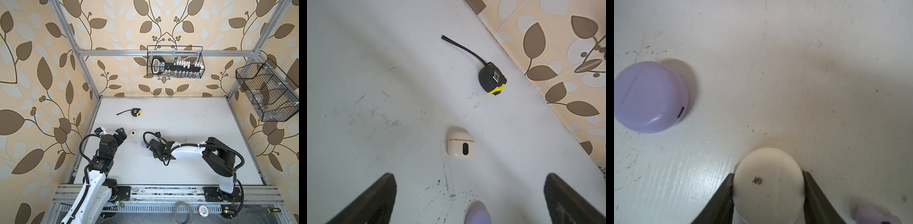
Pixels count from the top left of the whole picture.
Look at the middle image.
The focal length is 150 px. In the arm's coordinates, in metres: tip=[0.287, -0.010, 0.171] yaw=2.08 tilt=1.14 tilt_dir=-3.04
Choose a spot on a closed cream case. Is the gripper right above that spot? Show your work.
Closed cream case: at (461, 147)
Going straight down, the gripper lands at: (391, 185)
Offset right in the picture ≈ 0.095 m
Offset up in the picture ≈ 0.056 m
Picture right, in the arm's axes = (cos(yaw), sin(yaw)) = (cos(2.08), sin(2.08)) = (-0.487, 0.873)
Picture up, in the arm's axes = (-sin(yaw), cos(yaw)) = (-0.873, -0.487)
Move = offset right × picture right + offset up × picture up = 0.095 × (-0.487, 0.873) + 0.056 × (-0.873, -0.487) = (-0.095, 0.056) m
Goal = tip + move = (0.287, -0.010) + (-0.095, 0.056) = (0.192, 0.046) m
Length of the move = √((-0.095)² + 0.056²) = 0.110 m
Lined up (within 0.02 m)? 0.110 ≥ 0.02, so no
